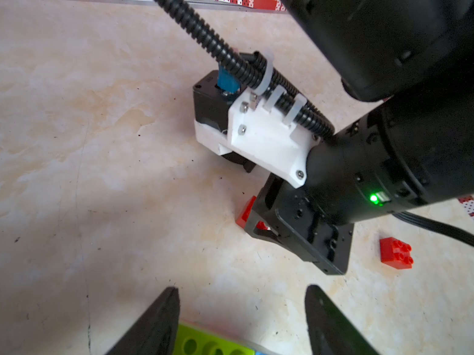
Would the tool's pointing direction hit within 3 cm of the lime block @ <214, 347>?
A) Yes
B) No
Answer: B
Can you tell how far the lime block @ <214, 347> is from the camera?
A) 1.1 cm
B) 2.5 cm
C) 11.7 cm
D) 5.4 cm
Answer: C
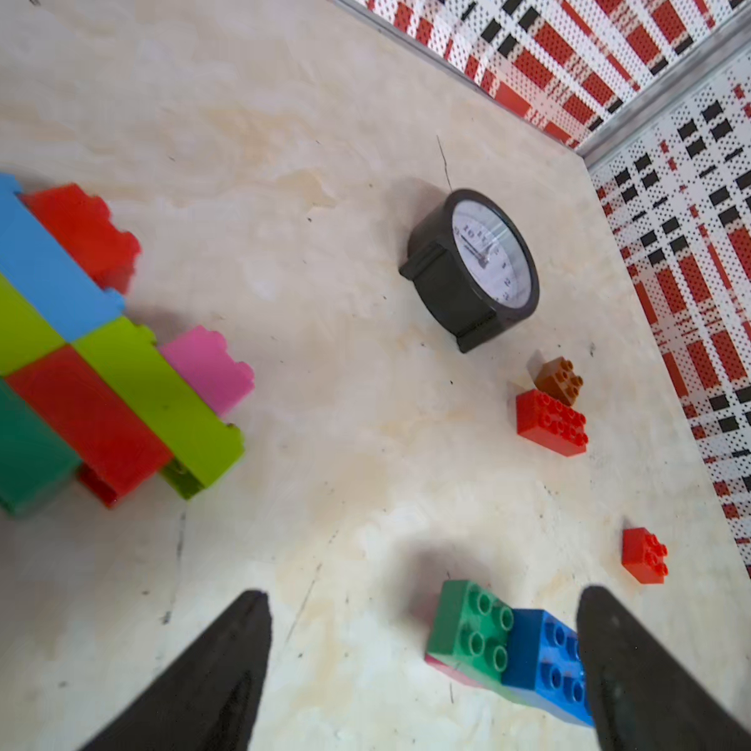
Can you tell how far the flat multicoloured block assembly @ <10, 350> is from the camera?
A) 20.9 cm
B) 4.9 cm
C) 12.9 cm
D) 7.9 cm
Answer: C
